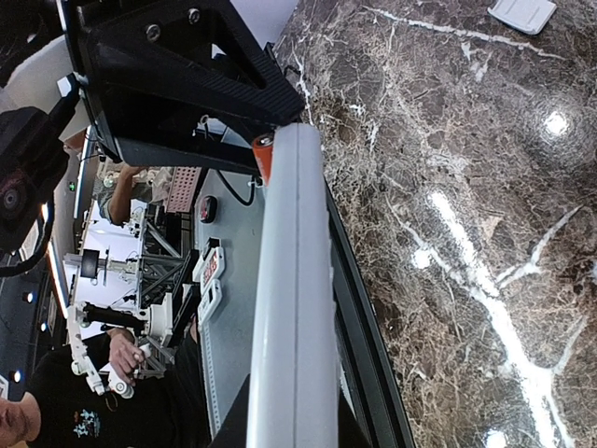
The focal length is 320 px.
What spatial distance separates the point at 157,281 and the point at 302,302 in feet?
11.98

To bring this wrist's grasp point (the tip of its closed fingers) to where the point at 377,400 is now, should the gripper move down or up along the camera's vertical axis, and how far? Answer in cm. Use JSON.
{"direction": "down", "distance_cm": 9.6}

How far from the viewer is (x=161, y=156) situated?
131 mm

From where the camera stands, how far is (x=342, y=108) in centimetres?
35.0

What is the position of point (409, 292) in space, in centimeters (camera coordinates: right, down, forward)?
(9.3, 5.3, 23.3)

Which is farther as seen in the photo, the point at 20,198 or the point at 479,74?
the point at 479,74

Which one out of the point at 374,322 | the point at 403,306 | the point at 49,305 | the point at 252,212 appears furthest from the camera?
the point at 49,305

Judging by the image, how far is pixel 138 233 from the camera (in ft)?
11.90

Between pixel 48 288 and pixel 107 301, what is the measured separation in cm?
223.7

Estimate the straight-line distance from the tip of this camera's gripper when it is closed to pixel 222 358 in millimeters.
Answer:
523

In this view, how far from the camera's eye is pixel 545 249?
145mm

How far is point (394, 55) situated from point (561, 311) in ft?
0.89

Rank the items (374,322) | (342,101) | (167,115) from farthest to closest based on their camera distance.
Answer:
1. (342,101)
2. (374,322)
3. (167,115)

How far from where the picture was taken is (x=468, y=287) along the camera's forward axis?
0.19 meters

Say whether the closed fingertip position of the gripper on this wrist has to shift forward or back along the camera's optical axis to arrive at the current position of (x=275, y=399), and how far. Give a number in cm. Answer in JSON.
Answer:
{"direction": "back", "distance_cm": 4.2}

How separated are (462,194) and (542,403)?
149 mm

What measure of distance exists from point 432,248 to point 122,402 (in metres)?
0.94

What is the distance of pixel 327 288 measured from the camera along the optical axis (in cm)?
6.8

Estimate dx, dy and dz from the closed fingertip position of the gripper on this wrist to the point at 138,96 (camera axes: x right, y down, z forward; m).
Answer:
(-0.069, -0.110, 0.033)

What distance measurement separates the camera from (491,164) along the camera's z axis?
18.4cm

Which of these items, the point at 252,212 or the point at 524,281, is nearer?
the point at 524,281

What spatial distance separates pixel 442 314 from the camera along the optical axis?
202 mm

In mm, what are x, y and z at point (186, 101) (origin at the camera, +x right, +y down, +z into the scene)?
(-36, -43, 102)

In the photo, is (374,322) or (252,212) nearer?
(374,322)

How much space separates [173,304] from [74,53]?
0.96 metres

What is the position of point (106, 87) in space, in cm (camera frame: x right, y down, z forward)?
(-7.4, -5.6, 10.7)

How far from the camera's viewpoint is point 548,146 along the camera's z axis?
0.484 ft
